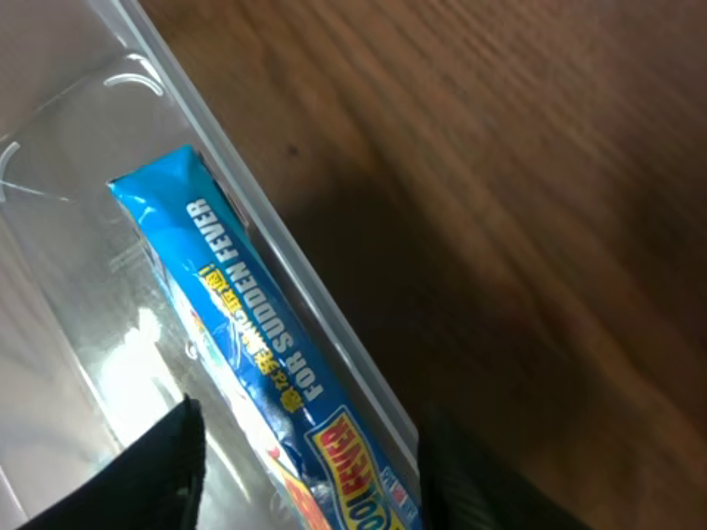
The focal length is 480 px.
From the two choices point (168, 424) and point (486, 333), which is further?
point (486, 333)

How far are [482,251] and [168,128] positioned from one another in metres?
0.163

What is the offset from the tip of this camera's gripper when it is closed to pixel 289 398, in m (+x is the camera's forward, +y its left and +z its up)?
(0.021, 0.007, 0.002)

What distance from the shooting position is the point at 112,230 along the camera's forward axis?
225 mm

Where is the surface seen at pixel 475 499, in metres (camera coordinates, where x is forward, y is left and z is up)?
(0.067, -0.016, -0.032)

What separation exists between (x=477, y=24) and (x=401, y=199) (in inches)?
3.70

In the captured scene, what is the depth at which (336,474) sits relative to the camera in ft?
0.381

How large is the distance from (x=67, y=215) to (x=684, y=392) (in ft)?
0.978

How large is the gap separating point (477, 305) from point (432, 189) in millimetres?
58

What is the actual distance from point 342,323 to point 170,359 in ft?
0.275

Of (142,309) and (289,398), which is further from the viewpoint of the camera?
(142,309)

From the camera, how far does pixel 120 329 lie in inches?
8.72

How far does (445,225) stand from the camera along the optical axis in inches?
8.94

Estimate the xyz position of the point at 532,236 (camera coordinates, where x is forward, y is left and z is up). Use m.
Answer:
(0.227, -0.081, 0.013)

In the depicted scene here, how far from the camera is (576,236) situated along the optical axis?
227mm

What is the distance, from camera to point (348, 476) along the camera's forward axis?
0.117m

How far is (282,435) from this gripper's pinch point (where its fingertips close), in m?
0.023

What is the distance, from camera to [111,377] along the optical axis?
220mm

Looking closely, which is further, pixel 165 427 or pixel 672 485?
pixel 672 485

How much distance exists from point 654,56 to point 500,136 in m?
0.081

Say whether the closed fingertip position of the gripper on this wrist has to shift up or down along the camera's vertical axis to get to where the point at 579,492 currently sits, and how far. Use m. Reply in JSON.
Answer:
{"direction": "down", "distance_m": 0.065}

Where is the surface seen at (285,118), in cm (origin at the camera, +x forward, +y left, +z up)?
(23.1, 3.4, 7.2)

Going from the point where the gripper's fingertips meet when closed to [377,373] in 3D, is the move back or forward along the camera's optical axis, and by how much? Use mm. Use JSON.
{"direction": "forward", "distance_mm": 126}

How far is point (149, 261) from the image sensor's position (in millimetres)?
224

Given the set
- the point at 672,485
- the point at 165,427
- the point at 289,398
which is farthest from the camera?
the point at 672,485

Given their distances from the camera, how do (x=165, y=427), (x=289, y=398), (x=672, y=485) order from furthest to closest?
1. (x=672, y=485)
2. (x=289, y=398)
3. (x=165, y=427)

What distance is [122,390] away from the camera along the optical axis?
219 mm
